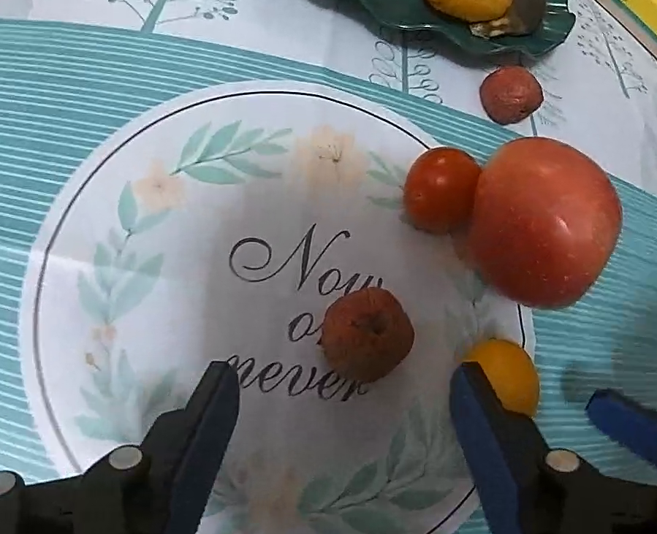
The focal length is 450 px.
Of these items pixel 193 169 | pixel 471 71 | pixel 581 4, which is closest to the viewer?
pixel 193 169

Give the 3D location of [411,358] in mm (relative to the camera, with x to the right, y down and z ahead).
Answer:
(31, 34, 165)

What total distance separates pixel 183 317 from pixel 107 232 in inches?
1.64

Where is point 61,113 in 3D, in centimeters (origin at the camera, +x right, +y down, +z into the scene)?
(-11.0, -6.2, 15.3)

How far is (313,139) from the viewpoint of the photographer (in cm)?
18.1

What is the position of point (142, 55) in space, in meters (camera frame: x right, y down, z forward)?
(-0.083, -0.092, 0.171)

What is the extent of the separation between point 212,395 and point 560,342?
161 mm

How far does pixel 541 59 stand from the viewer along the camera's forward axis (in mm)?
249

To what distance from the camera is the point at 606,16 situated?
31.5 cm

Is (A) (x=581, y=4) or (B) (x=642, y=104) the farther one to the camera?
(A) (x=581, y=4)

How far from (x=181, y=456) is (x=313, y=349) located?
0.08 m

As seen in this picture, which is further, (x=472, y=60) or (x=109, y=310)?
(x=472, y=60)

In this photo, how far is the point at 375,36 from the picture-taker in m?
0.21

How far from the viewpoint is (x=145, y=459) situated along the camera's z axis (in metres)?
0.07

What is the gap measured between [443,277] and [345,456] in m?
0.08

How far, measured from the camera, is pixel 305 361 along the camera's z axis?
0.15 metres

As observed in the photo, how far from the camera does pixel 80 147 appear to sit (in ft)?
0.50

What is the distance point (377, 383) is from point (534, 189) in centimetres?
8.7

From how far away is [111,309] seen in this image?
140mm

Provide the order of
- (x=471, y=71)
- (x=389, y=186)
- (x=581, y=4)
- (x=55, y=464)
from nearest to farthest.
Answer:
(x=55, y=464) → (x=389, y=186) → (x=471, y=71) → (x=581, y=4)

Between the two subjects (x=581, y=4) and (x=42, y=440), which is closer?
(x=42, y=440)

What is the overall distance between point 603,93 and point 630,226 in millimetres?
108

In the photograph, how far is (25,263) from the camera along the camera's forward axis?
13.5cm
